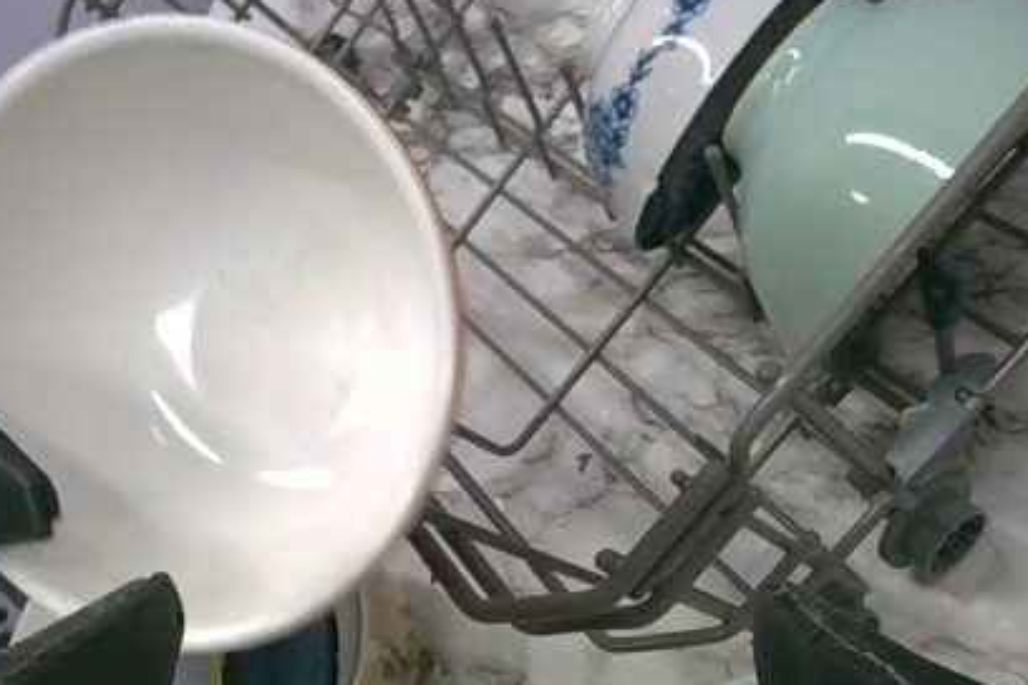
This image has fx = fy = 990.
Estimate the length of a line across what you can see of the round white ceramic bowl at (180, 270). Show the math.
Real size ≈ 11.2 cm
Opposite edges: (73, 37), (308, 618)
Size in pixels = √((308 - 73)² + (618 - 37)²) = 627 px
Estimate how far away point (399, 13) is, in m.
0.612
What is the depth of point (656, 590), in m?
0.226
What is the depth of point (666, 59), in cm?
28.6
